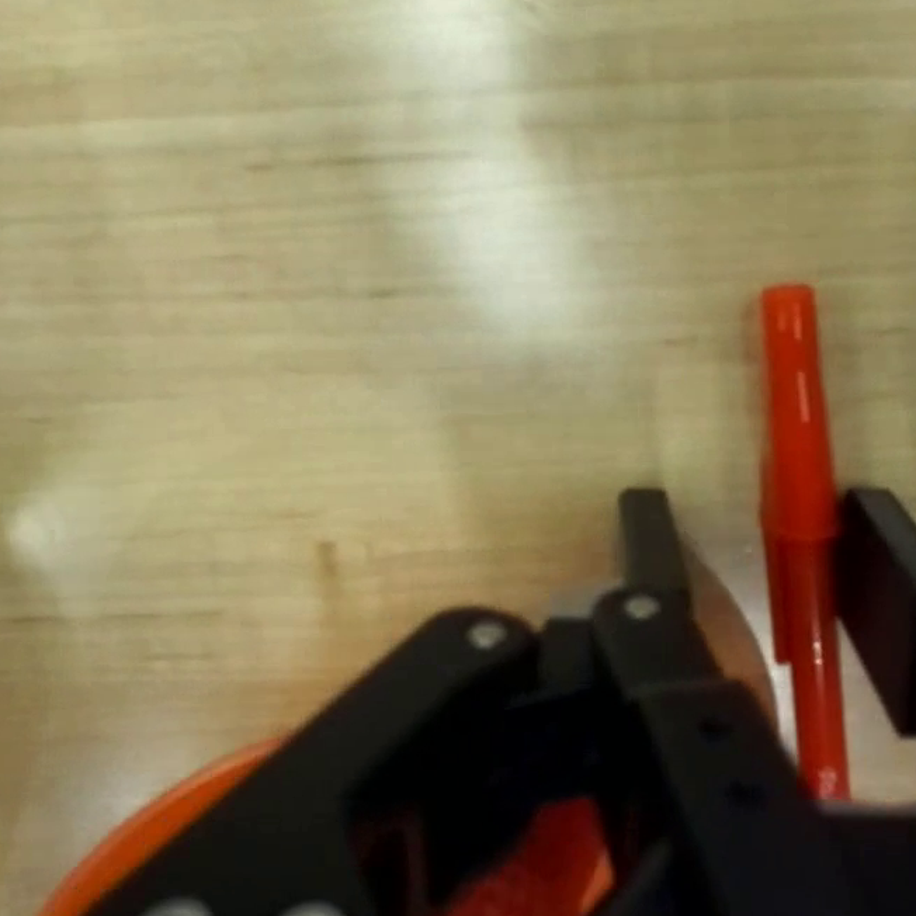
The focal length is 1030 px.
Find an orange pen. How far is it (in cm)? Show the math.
Location: (797, 436)
Edge pixels: (764, 544), (833, 540)
Size in pixels = sqrt((833 - 764)^2 + (544 - 540)^2) = 69 px
True size: about 1.1 cm
Distance = focal length * true size / size in pixels = 1030 * 1.1 / 69 = 16.4 cm
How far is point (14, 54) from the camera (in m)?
0.154
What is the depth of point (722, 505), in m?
0.165
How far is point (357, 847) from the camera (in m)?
0.088
